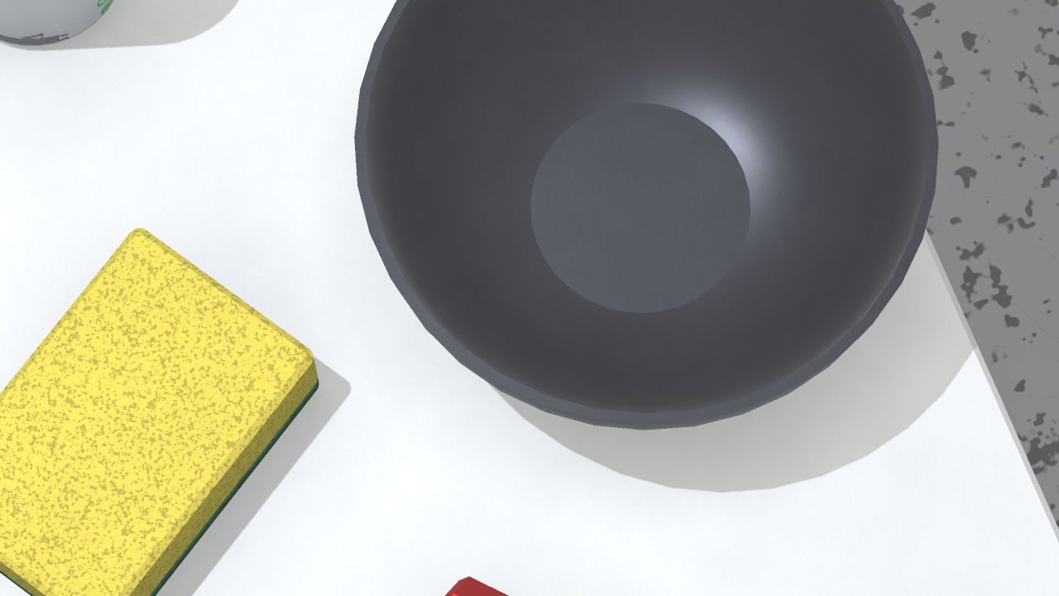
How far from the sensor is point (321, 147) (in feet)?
3.71

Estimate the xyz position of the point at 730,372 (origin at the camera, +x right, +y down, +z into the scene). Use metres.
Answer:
(0.057, 0.021, 1.090)

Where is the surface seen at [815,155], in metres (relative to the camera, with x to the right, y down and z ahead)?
(0.082, -0.041, 1.116)

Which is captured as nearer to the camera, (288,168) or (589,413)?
(589,413)

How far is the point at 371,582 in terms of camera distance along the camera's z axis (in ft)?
3.59

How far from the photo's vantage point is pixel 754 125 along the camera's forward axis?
1.13 m

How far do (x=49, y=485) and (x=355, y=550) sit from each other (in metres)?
0.09

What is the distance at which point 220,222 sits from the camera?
1125 mm

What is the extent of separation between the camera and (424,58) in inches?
43.24

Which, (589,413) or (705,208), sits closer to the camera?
(589,413)

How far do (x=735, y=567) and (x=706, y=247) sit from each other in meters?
0.09

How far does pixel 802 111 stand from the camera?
3.670ft

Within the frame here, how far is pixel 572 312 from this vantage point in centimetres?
111.1

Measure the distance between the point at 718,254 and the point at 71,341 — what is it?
0.19m

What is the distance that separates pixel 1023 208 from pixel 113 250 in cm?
84.8

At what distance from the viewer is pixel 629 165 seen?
112.5cm
